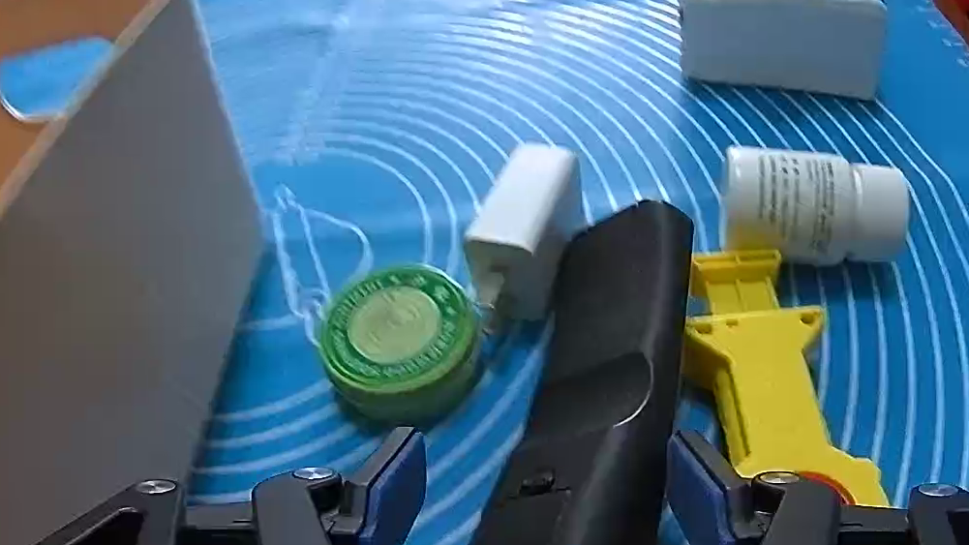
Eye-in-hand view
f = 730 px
(1) Answer right or left: where is the green round tin at (401, 340) relative to the tissue box at (783, 15) in the photo?
Solution: Left.
(2) is the green round tin at (401, 340) down or up from the tissue box at (783, 15) in the photo? one word answer
Solution: Down.
(3) Horizontal position check: is the white pill bottle at (818, 203) right or left of the green round tin at (401, 340) in the image?
Solution: Right.
(4) The gripper's maximum opening is 50 millimeters. Is the white pill bottle at (818, 203) narrow enough to go between the fingers?
Solution: Yes.
(5) If the robot picked up the tissue box at (783, 15), which way would it have to carry it in the image to reach the white pill bottle at (818, 203), down or up?
Solution: Down.
